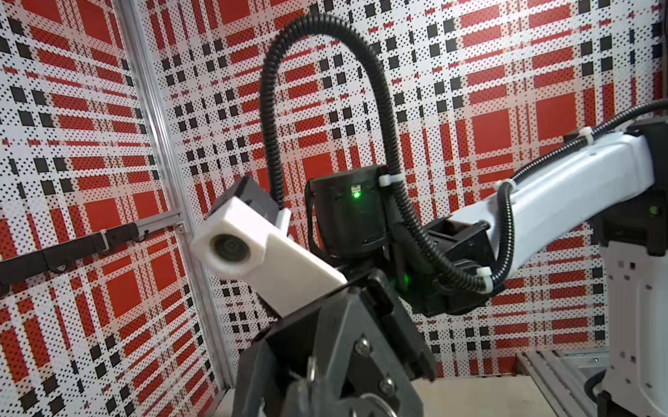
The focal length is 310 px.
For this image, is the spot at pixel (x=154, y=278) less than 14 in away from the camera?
Nope.
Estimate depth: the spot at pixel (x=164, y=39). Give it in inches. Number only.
27.8
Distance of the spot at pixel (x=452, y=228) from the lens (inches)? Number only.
11.6
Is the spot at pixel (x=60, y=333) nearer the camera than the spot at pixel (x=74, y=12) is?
Yep.
